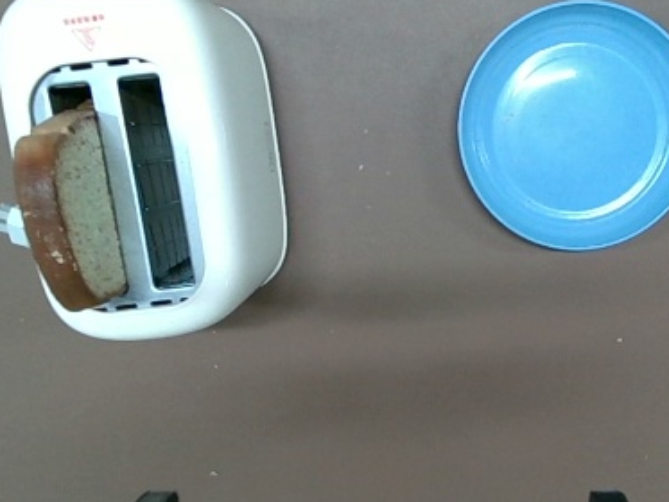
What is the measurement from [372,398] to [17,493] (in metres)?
0.332

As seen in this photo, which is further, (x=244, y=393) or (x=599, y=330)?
(x=244, y=393)

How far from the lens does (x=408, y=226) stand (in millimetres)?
586

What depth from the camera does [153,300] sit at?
450 mm

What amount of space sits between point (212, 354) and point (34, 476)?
0.200 meters

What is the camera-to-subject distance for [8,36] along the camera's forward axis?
0.429 meters

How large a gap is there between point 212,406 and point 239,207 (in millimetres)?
251

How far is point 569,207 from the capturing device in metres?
0.560

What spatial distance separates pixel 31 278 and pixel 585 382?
0.487 m

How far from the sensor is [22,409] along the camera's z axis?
651 mm

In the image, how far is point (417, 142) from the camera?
1.878 feet

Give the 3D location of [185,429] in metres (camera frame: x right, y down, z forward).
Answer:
(-0.129, 0.158, 0.639)

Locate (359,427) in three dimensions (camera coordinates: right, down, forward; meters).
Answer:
(0.024, 0.157, 0.622)

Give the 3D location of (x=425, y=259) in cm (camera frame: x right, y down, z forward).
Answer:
(7.9, 0.7, 58.9)

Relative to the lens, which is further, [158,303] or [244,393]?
[244,393]

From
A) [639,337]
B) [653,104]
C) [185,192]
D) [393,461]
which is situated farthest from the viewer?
[393,461]

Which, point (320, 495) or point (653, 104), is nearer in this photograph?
point (653, 104)

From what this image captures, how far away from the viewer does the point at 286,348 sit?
0.616 meters

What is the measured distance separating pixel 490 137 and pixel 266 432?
1.064 feet

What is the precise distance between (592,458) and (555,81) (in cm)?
33.6

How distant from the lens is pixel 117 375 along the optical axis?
63.7 centimetres

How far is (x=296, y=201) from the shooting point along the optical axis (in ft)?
1.942

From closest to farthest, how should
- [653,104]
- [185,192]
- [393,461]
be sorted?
[185,192]
[653,104]
[393,461]
